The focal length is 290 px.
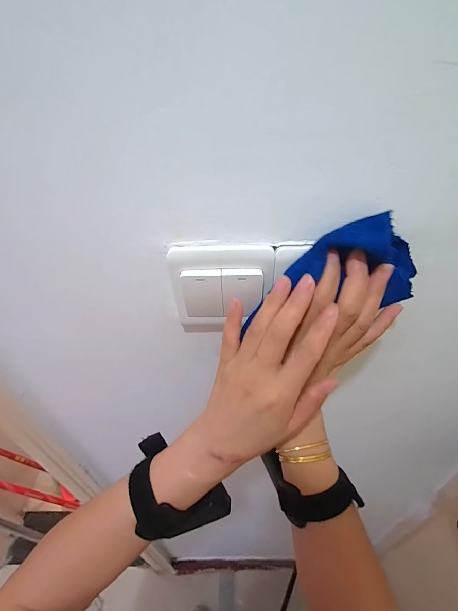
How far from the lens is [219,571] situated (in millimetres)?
1097

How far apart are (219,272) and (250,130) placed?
0.629 meters

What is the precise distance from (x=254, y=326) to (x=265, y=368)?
0.100ft

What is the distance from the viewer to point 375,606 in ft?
0.742

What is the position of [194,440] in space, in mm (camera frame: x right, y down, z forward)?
(-29, 111, 240)

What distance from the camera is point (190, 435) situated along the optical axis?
0.245m

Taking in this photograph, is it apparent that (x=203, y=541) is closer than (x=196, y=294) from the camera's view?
No

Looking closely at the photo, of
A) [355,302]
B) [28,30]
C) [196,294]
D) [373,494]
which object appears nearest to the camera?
[355,302]

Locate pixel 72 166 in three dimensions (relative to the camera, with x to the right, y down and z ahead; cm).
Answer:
(-29.1, -25.9, 54.0)

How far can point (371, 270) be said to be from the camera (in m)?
0.215

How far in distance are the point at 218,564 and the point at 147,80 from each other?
1541 millimetres

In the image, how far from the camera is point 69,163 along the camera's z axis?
0.533 metres

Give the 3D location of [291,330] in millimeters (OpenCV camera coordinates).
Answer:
(44, 18, 204)

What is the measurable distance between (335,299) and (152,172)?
0.596 m

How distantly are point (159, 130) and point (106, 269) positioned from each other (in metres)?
0.330

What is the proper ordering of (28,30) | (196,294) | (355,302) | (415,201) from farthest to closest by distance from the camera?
1. (415,201)
2. (28,30)
3. (196,294)
4. (355,302)

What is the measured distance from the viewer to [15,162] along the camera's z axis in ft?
1.433

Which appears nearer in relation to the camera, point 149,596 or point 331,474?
point 331,474

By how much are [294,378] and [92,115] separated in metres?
0.593

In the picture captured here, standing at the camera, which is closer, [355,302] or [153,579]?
[355,302]

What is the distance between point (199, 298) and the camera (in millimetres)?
253

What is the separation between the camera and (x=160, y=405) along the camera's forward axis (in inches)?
22.61

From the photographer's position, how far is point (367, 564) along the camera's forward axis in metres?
0.244
